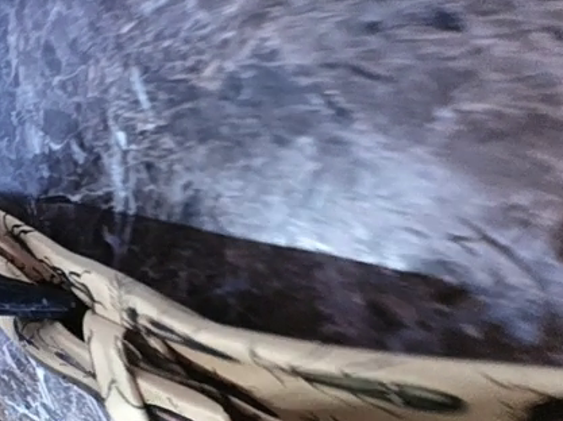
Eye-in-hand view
Report the depth value at the point at x=22, y=62.
(A) 7.0 cm
(B) 10.9 cm
(B)

For this image, determine the depth of the point at x=293, y=201.
(A) 5.1 cm
(B) 7.6 cm
(B)

The point at x=141, y=0 is how far from the camera?
(A) 3.7 cm
(B) 7.9 cm
(B)

Estimate the camera's range to the point at x=110, y=73.
(A) 4.2 cm
(B) 9.0 cm
(B)

Estimate the distance from the camera to the point at x=338, y=257.
(A) 7.5 cm
(B) 5.2 cm
(A)

